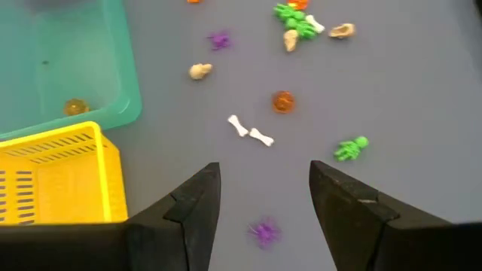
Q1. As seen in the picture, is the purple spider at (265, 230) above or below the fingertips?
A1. Below

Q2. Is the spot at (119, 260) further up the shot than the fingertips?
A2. No

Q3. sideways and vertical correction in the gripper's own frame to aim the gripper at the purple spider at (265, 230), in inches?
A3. 0.6in right; 4.7in down

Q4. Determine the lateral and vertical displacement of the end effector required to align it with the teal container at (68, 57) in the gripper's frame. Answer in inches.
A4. 8.5in left; 1.6in up

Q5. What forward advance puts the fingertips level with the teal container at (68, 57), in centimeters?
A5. About 20.7cm

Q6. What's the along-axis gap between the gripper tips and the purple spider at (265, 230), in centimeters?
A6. About 9.7cm

